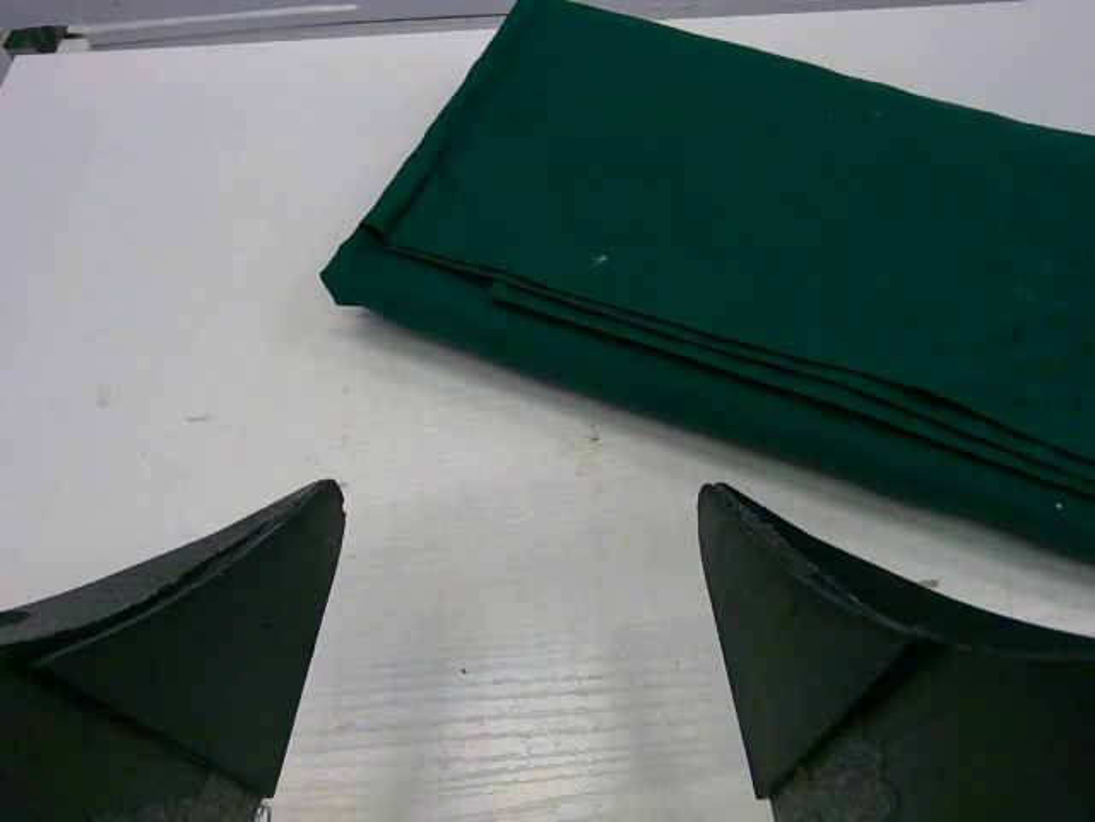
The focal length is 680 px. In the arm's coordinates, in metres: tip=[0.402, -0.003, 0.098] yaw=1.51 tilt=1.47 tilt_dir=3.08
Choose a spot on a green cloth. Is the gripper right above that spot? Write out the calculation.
Green cloth: at (808, 264)
Spot straight below the gripper: (528, 612)
Gap right in the image ≈ 0.099 m
Gap up in the image ≈ 0.115 m
Image right, in the arm's axes = (cos(yaw), sin(yaw)) = (cos(1.51), sin(1.51)) = (0.061, 0.998)
Image up, in the arm's axes = (-sin(yaw), cos(yaw)) = (-0.998, 0.061)
Move = gap right × image right + gap up × image up = 0.099 × (0.061, 0.998) + 0.115 × (-0.998, 0.061) = (-0.109, 0.106) m
New position = tip + move = (0.402, -0.003) + (-0.109, 0.106) = (0.293, 0.103) m
Length of the move = √((-0.109)² + 0.106²) = 0.152 m
Lined up (within 0.02 m)? 0.152 ≥ 0.02, so no
